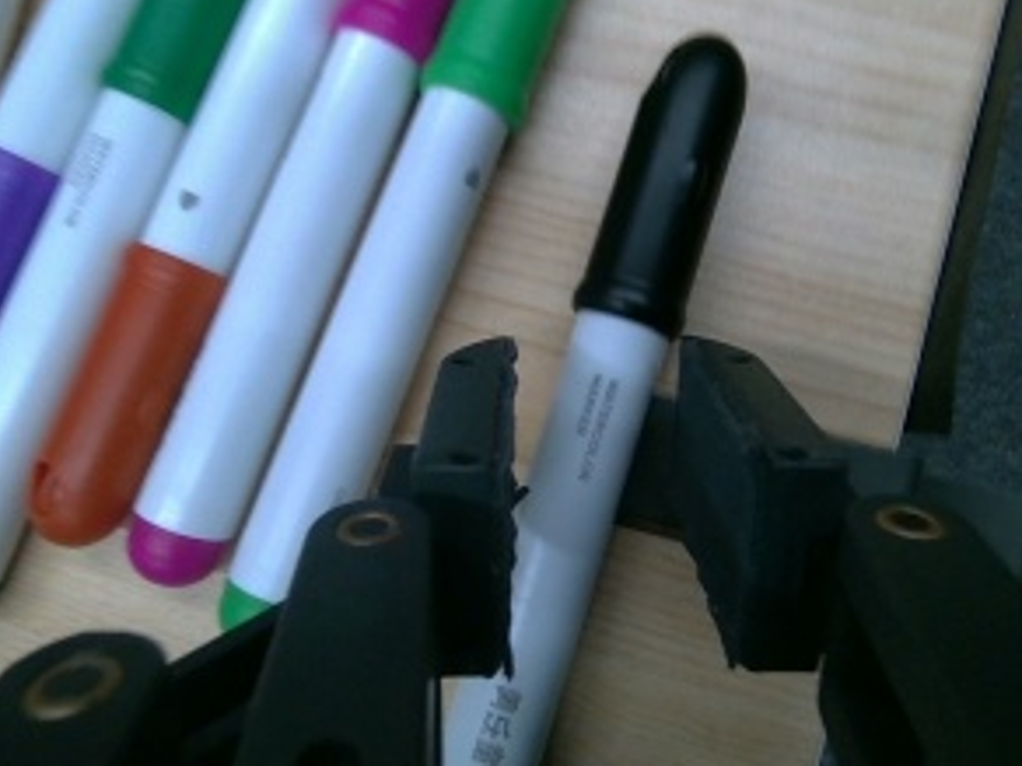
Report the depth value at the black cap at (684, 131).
11.3 centimetres.
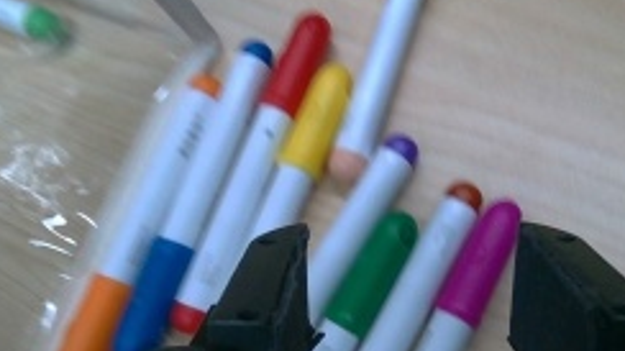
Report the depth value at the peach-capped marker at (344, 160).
21.2 centimetres.
